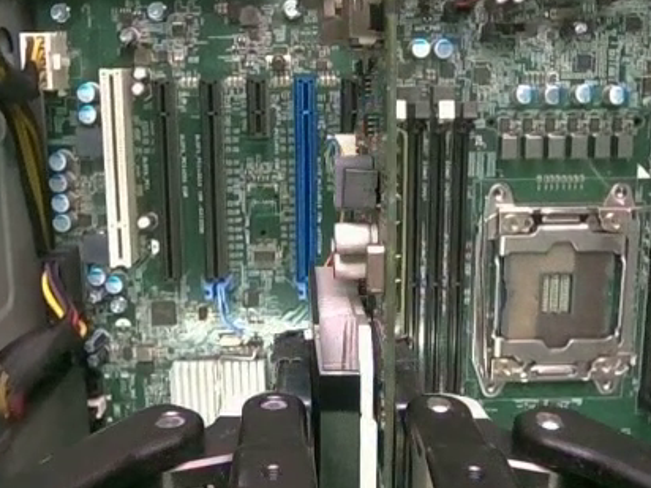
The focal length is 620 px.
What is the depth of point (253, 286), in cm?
28.7
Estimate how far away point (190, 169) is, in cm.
27.9
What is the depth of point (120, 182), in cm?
26.6
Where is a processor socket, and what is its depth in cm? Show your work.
Pixel: (558, 264)
Edge pixels: (476, 289), (634, 289)
Apparent span = 634 - 476 = 158 px
Actual span ~ 7.5 cm
Distance = focal length * actual span / apparent span = 620 * 7.5 / 158 = 29.4 cm
